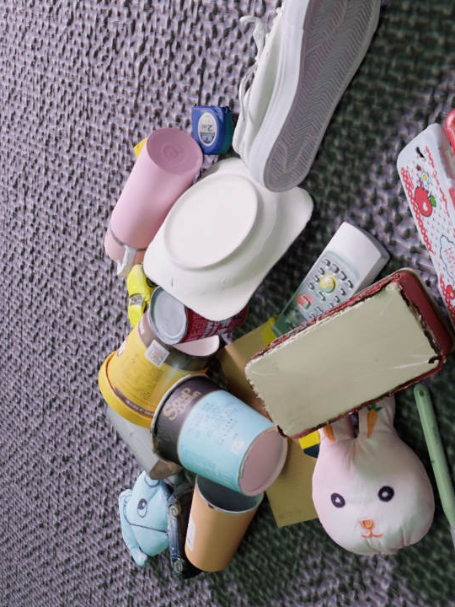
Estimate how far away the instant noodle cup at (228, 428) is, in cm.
83.3
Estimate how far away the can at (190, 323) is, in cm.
84.6
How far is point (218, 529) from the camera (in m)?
0.861
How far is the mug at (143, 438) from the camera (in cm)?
98.0
